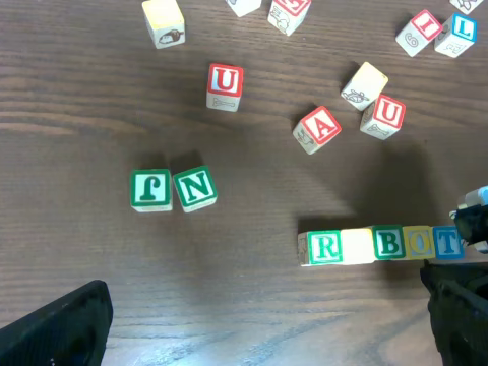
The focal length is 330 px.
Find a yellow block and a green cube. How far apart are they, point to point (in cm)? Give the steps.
Yellow block: at (418, 234), depth ≈ 29.5 cm
Green cube: at (150, 192), depth ≈ 26.1 cm
Difference across the image ≈ 23.0 cm
Depth difference = 29.5 - 26.1 = 3.4 cm
Straight-line distance = sqrt(difference across the image^2 + depth difference^2) = sqrt(23.0^2 + 3.4^2) = 23.2 cm
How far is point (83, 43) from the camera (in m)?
0.308
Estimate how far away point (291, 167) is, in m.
0.321
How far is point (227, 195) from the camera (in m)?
0.303
